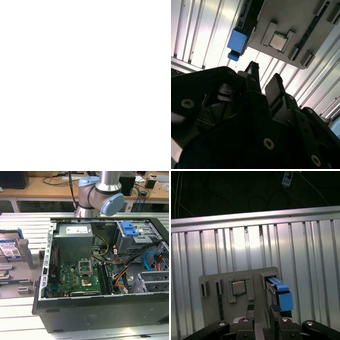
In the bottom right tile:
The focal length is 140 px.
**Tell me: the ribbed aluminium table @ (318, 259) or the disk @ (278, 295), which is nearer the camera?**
disk

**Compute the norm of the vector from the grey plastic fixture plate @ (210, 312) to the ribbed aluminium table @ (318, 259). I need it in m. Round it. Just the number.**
0.32

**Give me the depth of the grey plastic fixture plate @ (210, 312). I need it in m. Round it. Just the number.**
0.36

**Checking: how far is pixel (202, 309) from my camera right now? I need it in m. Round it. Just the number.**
0.36

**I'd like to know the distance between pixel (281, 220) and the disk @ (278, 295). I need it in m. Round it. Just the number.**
0.23

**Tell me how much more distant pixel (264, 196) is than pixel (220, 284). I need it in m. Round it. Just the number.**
0.88

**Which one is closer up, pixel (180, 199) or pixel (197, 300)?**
pixel (197, 300)

